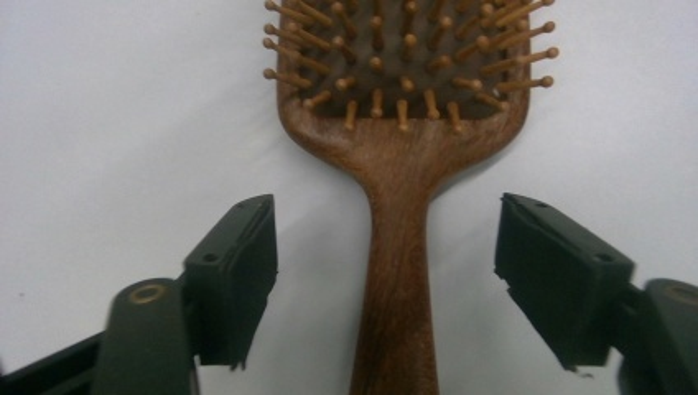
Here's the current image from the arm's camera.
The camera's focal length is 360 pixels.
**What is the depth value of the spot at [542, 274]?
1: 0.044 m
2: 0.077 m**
2

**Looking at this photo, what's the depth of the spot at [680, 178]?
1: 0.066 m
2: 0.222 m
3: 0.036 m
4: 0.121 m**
4

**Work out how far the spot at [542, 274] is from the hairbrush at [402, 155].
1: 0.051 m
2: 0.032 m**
1

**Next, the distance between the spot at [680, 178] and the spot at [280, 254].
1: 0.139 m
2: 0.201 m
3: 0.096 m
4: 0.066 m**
1

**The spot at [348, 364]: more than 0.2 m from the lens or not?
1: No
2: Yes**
1

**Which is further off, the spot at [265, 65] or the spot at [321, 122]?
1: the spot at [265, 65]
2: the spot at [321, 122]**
1

